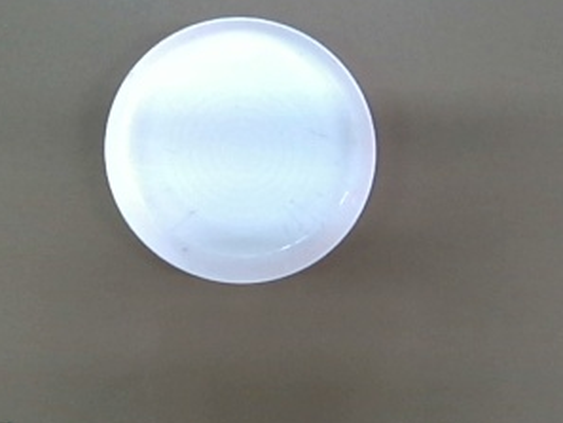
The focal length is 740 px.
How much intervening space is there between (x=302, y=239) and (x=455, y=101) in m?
0.146

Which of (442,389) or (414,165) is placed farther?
(442,389)

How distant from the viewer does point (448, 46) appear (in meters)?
0.500

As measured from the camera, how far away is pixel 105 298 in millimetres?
548

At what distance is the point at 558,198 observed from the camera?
529 millimetres

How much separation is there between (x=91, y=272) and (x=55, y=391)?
0.102 m

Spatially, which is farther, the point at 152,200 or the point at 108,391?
the point at 108,391

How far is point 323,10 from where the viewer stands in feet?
1.617

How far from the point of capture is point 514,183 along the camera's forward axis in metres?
0.526

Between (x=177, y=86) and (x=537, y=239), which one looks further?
(x=537, y=239)

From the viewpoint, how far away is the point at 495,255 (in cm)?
54.0

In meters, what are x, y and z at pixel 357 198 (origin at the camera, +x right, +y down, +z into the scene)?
(0.053, -0.010, 0.516)

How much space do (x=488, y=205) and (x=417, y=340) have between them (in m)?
0.115

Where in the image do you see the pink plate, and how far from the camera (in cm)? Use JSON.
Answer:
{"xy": [239, 148], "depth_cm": 51.4}

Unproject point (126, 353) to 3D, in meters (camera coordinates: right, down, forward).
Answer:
(-0.117, 0.107, 0.560)

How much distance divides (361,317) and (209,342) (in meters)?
0.115

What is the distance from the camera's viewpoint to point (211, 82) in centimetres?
50.0

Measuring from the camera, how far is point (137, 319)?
553 millimetres
